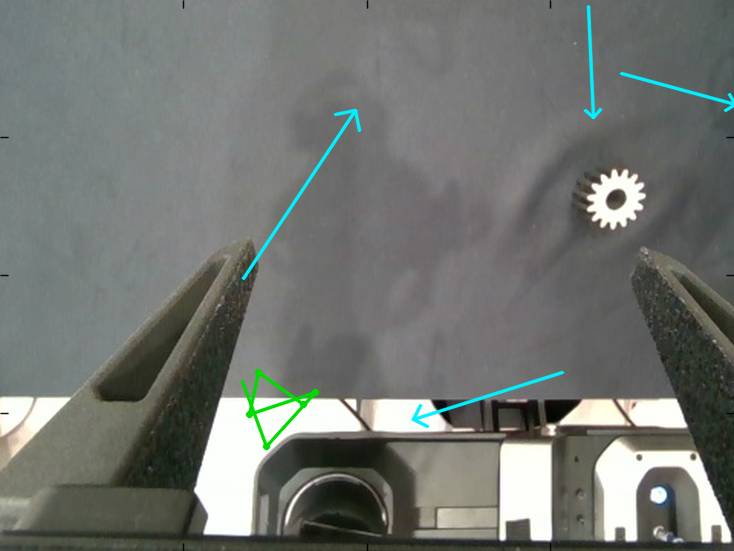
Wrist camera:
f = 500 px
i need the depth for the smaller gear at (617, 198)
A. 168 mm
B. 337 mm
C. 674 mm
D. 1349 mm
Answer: B
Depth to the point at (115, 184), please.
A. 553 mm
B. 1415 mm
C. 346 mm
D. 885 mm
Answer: C
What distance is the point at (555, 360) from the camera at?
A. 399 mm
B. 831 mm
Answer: A
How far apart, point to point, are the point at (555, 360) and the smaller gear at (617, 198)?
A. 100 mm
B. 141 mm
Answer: B
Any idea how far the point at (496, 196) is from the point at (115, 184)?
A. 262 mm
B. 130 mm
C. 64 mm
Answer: A
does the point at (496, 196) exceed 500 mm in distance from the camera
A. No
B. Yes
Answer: A
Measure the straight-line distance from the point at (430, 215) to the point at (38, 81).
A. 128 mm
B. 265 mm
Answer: B
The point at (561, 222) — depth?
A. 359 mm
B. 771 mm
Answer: A
